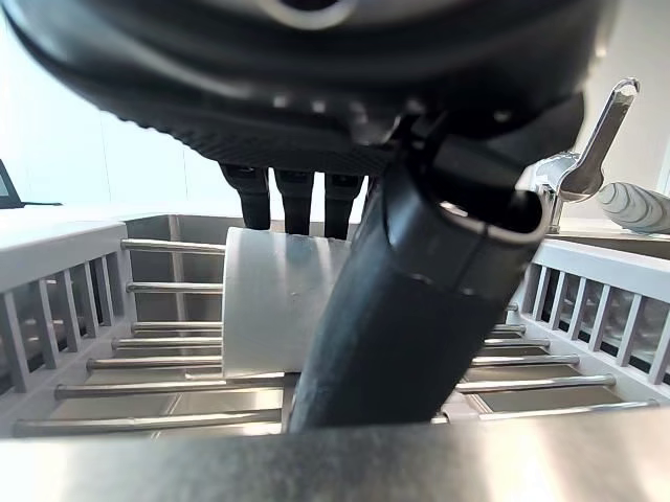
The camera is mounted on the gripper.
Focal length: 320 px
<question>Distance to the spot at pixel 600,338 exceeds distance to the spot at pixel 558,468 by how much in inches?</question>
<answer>6.9</answer>
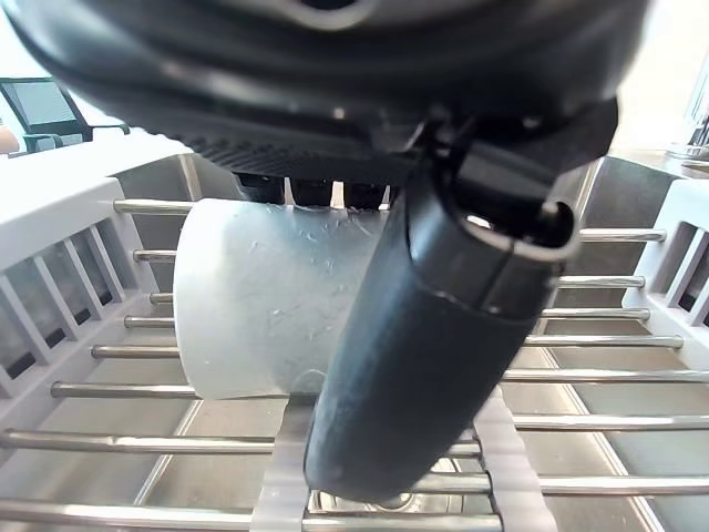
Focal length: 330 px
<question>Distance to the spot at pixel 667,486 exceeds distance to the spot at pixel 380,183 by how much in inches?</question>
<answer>1.5</answer>
